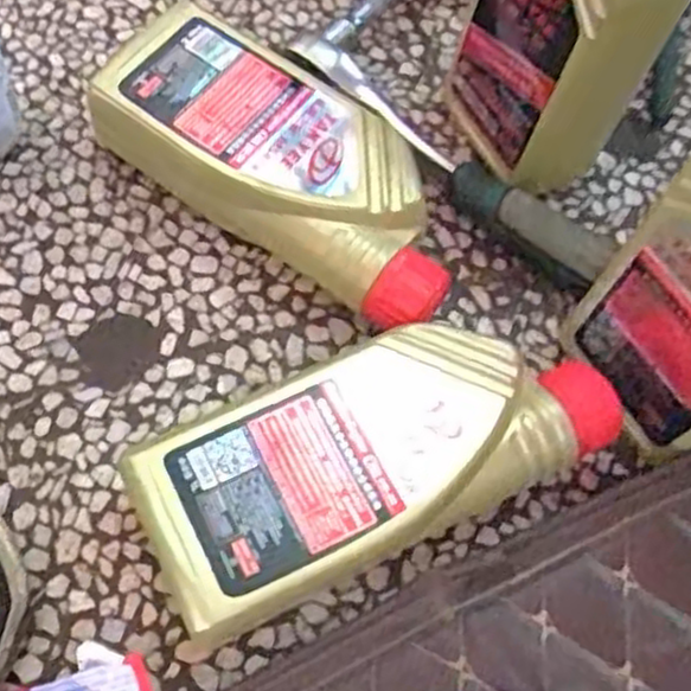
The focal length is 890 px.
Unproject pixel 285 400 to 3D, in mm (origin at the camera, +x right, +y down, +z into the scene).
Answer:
(-30, 27, 435)

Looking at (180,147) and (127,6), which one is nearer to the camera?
(180,147)

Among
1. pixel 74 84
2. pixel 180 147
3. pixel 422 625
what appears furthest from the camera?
pixel 74 84

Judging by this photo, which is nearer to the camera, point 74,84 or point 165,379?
point 165,379

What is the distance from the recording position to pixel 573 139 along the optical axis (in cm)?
55.0

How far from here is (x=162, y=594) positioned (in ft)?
1.487

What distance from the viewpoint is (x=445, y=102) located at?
1.954 feet

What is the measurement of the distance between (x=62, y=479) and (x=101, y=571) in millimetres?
56

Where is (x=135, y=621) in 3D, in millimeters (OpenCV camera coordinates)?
(-108, 141, 449)

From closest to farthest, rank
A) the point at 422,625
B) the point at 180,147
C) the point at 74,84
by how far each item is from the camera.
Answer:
1. the point at 422,625
2. the point at 180,147
3. the point at 74,84

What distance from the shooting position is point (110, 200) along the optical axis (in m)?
0.548

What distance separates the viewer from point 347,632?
0.444 meters

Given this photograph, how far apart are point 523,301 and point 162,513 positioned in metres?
0.259

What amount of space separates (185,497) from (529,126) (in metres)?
0.299

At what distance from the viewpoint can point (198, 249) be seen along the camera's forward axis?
1.774ft

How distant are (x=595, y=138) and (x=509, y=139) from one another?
0.170ft

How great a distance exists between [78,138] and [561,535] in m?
0.376

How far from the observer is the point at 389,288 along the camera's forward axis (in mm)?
489

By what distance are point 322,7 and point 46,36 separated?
0.197 meters

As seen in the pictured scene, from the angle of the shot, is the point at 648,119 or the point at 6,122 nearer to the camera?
the point at 6,122

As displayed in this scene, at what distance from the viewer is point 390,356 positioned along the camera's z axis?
45.6cm

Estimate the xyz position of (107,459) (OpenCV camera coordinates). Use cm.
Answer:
(-13.2, 6.3, 48.0)

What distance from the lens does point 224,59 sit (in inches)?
20.69
